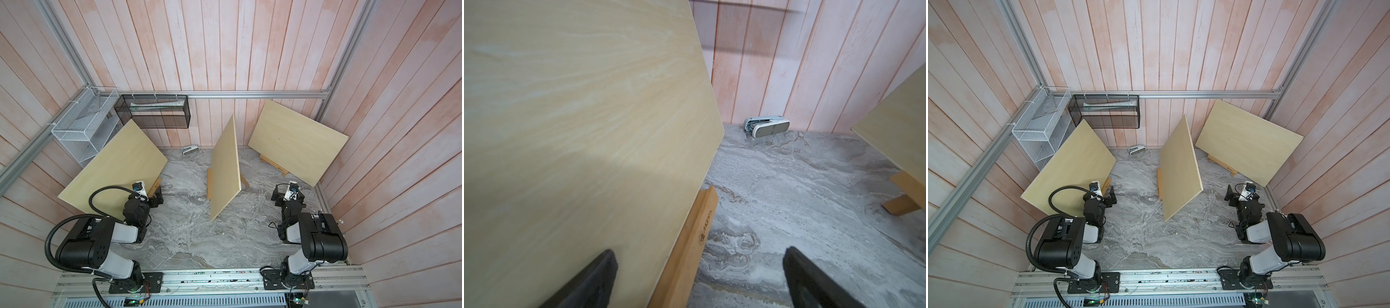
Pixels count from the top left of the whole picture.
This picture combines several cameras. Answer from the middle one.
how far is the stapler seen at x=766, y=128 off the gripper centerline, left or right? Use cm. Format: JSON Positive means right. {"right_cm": 14.7}
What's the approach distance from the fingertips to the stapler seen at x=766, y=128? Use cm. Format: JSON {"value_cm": 30.7}
